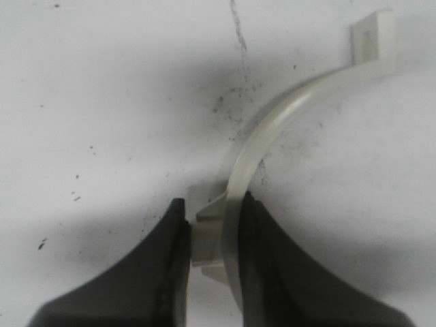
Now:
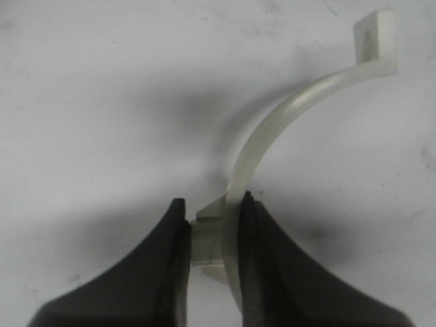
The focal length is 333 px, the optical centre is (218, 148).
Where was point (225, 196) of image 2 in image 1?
moved
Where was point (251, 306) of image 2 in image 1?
on the gripper
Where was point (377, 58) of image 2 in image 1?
moved
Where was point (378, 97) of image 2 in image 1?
out of view
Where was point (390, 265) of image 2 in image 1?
out of view
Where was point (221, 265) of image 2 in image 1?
moved
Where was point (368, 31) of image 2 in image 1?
moved
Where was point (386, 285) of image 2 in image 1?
out of view
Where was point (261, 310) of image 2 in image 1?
on the gripper
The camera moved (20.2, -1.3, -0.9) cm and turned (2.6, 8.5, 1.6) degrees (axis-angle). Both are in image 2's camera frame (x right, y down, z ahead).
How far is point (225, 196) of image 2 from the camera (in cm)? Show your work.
In image 1: it moved, so can't triangulate
Estimated depth ≈ 13.2 cm
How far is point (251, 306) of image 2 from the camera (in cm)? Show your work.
In image 1: it moves with the camera, so can't triangulate
Estimated depth ≈ 10.1 cm
